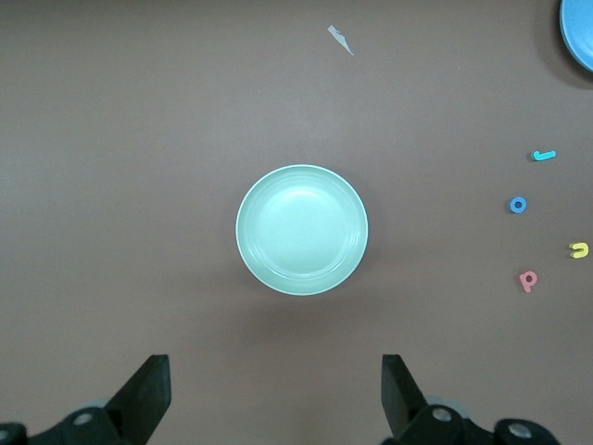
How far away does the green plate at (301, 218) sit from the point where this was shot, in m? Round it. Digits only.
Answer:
0.55
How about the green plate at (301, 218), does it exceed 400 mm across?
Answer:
no
